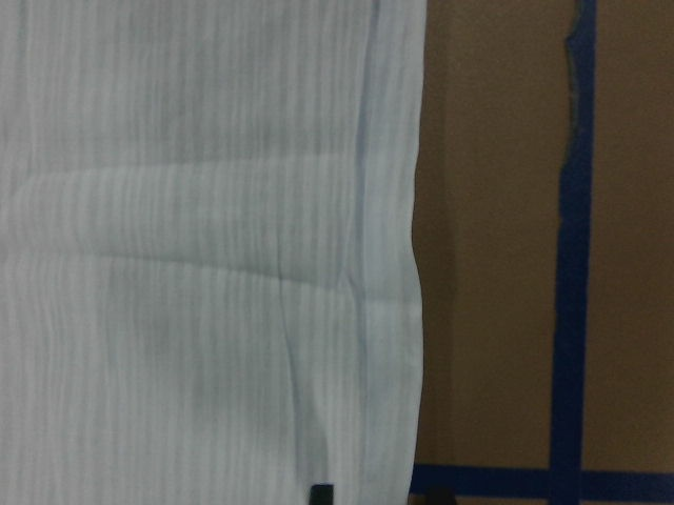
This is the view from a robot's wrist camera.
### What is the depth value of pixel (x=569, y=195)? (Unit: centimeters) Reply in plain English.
Along the camera's viewing axis, pixel (x=569, y=195) is 15.3 centimeters out.

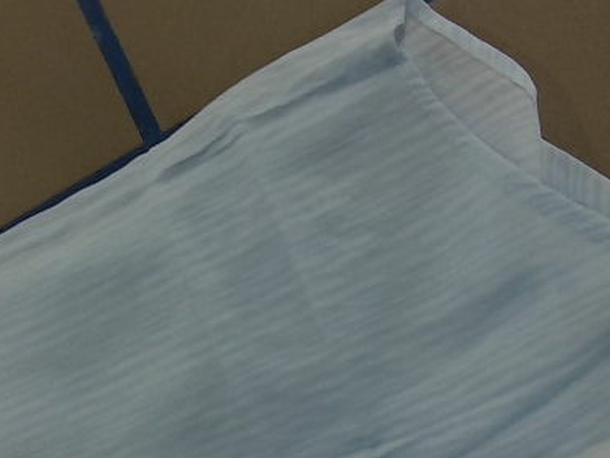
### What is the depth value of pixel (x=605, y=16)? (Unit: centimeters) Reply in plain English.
Along the camera's viewing axis, pixel (x=605, y=16) is 29.2 centimeters out.

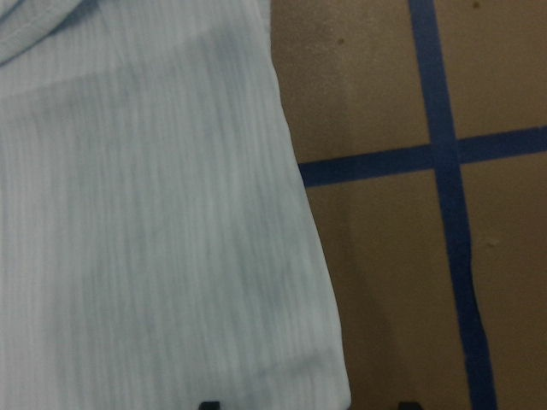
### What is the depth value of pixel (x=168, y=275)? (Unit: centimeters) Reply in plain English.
Along the camera's viewing axis, pixel (x=168, y=275) is 15.5 centimeters out.

